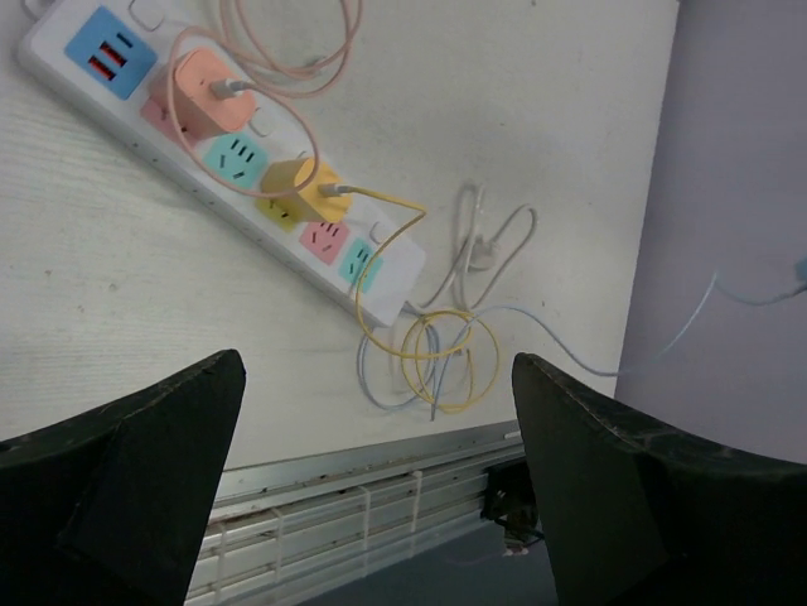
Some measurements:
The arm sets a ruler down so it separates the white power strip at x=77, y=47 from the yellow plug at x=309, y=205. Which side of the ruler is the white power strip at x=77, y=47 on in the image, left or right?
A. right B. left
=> B.
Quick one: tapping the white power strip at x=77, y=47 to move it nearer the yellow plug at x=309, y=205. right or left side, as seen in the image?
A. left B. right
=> A.
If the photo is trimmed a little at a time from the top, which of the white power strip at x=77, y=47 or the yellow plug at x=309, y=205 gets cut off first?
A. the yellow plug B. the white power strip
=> B.
